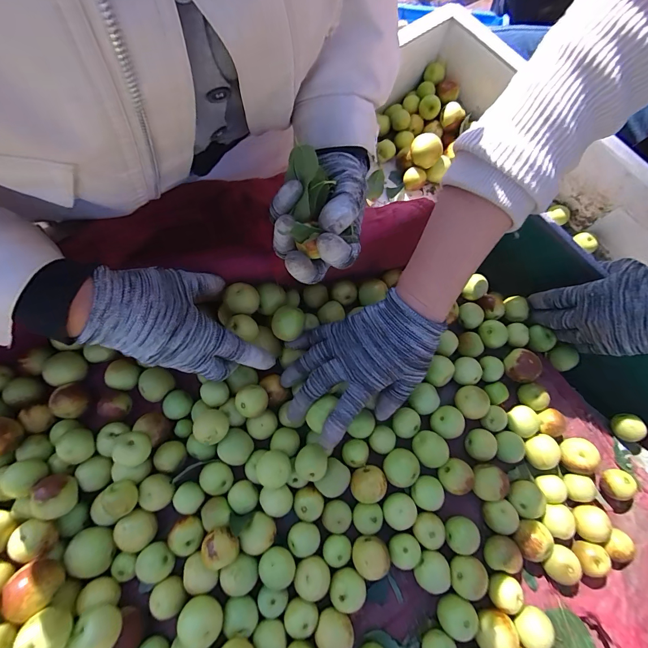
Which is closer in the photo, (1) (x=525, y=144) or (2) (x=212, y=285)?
(1) (x=525, y=144)

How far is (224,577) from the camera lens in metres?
0.32

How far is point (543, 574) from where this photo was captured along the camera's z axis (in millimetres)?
356

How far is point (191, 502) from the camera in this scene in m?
0.34

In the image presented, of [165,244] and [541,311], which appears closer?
[165,244]

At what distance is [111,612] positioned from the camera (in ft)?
0.95

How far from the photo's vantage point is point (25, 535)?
0.30 metres

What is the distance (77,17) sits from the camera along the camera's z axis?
0.459 ft

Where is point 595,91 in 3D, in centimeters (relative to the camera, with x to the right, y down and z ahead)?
(19.3, -16.6, 24.7)

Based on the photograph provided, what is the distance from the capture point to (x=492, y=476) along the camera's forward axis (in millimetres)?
352

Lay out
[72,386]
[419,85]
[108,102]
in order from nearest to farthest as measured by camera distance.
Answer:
[108,102], [72,386], [419,85]

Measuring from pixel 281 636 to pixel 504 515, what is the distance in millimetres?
239

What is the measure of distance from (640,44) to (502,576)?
44.2 centimetres

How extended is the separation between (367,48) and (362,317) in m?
0.23

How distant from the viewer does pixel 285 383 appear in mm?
358

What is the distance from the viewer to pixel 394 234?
0.39 metres

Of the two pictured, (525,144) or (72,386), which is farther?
(72,386)

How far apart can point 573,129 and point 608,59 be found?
42 mm

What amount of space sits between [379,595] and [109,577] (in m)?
0.26

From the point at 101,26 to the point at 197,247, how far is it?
0.730ft

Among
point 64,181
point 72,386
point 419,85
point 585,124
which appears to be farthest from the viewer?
point 419,85

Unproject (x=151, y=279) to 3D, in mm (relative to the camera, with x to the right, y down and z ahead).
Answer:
(-130, -34, 262)

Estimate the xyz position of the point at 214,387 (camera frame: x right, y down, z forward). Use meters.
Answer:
(-0.112, 0.065, 0.356)
